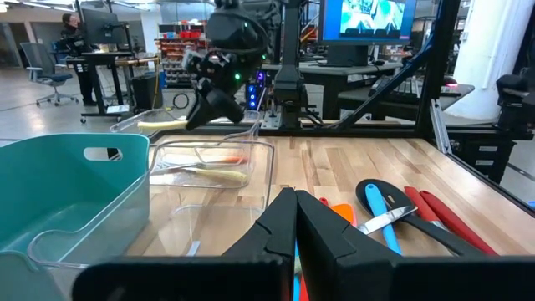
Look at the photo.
The planar move that aligns the end effector with the red slim plastic utensil handle at (424, 211) is 216 mm to the right and 160 mm down.
Right now, the blue slim plastic utensil handle at (374, 196) is 354 mm from the gripper tips.
Looking down the gripper's axis, the fingertips are behind the red slim plastic utensil handle at (424, 211) by 246 mm.
